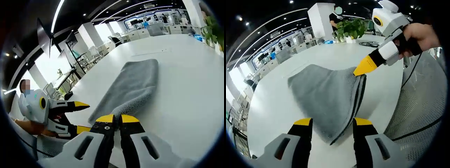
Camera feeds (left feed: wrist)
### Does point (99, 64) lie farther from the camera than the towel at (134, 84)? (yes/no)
yes

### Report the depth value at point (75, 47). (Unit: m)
The camera is 4.009 metres from point (75, 47).

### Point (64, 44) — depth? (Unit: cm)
Approximately 354.1 centimetres.

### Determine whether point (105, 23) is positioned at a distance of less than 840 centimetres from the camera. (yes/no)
yes

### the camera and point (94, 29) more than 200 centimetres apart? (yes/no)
yes

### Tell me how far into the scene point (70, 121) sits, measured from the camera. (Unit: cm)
It's about 28.4 centimetres away.

